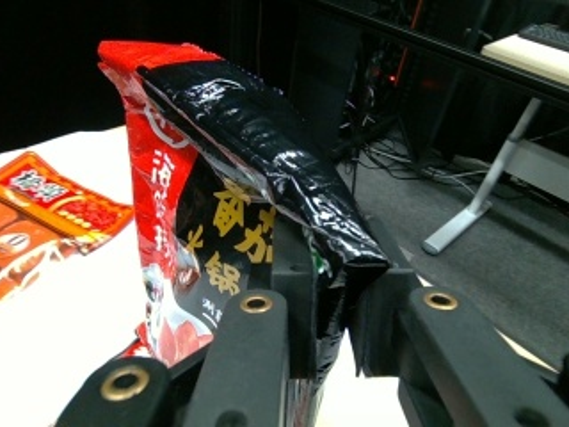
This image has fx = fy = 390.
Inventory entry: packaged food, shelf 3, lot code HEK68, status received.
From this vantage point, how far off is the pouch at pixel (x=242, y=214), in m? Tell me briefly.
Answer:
About 0.12 meters from the camera.
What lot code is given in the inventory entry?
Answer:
Lot code HEK68
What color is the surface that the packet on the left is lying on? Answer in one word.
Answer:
White
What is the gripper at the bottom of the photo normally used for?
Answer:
It is used for grasping and holding objects.
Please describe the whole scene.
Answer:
A dark gripper is at a shiny red and black food package with gold Chinese characters on it. Another red and orange packet lies on a white surface to the left. In the background there is a gray floor with cables and part of a desk with a keyboard on it.
